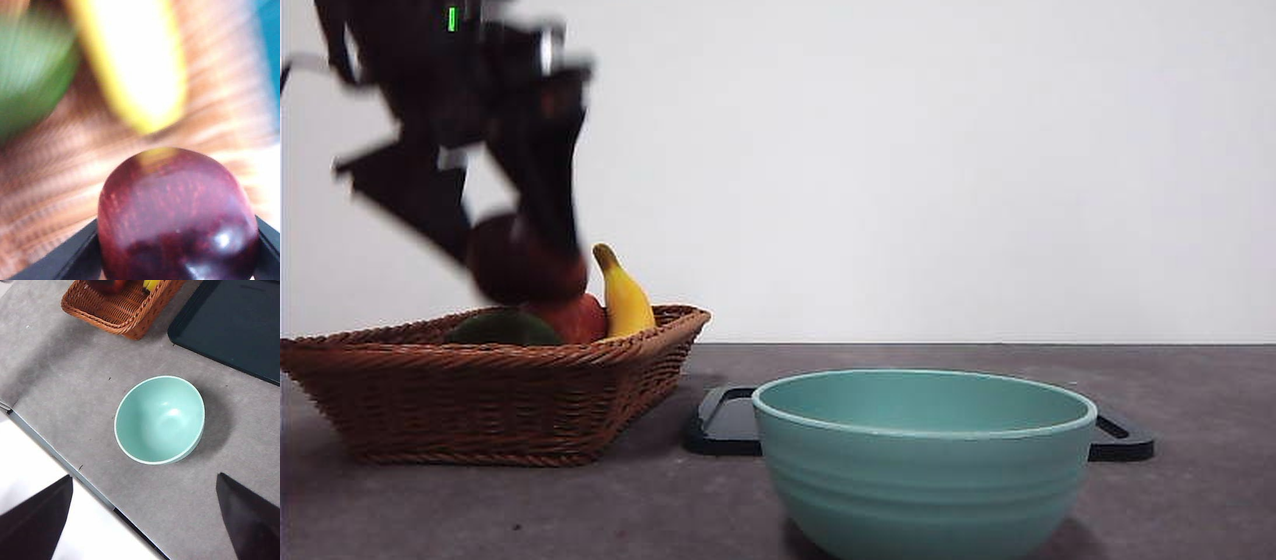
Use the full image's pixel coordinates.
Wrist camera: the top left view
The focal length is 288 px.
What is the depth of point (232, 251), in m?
0.095
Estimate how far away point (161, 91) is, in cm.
17.7
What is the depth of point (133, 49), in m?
0.169
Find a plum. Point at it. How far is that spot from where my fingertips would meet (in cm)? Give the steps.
Where the fingertips would meet: at (179, 222), depth ~ 12.3 cm
Plum: at (177, 227), depth ~ 9.4 cm
Ahead = object depth - fingertip depth = 9.4 - 12.3 = -2.9 cm
Right of the fingertips ~ -0.1 cm
Down from the fingertips ~ -0.5 cm
Distance = sqrt(ahead**2 + right**2 + down**2) = sqrt((-2.9)**2 + (-0.1)**2 + (-0.5)**2) = 2.9 cm
